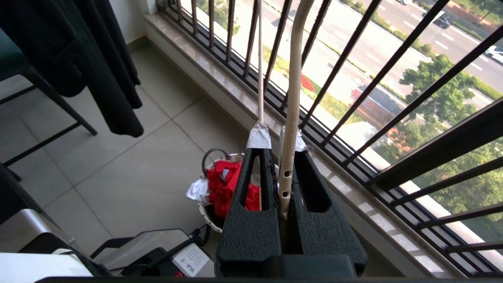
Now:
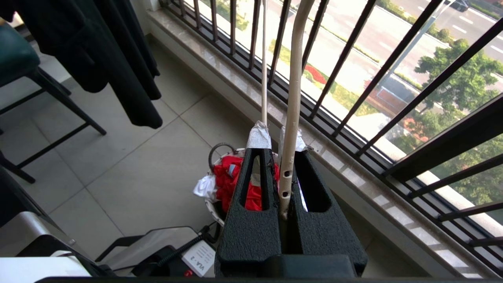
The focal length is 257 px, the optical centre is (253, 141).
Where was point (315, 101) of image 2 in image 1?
[306, 110]
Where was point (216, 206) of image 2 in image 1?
[208, 210]
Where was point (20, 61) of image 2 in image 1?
[14, 59]
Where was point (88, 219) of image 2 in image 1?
[76, 220]
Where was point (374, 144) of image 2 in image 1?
[361, 154]
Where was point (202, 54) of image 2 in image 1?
[197, 60]
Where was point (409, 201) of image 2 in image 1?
[391, 209]
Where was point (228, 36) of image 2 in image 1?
[224, 43]
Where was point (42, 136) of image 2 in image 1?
[30, 135]
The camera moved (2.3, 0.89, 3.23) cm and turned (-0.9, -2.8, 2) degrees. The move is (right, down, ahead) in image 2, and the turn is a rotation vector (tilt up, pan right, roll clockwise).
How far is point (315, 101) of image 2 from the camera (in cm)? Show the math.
In image 1: (306, 110)
Lens distortion: small
Corrected for the turn = (306, 110) rotated by (0.9, 2.8, -2) degrees = (318, 103)
Shift in x = 318 - 315 = 3 px, too small to triangulate
Depth by eye: about 111.4 cm
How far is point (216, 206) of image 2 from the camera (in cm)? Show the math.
In image 1: (208, 210)
Lens distortion: small
Corrected for the turn = (208, 210) rotated by (0.9, 2.8, -2) degrees = (223, 207)
Shift in x = 223 - 216 = 7 px, too small to triangulate
Depth by eye: about 98.6 cm
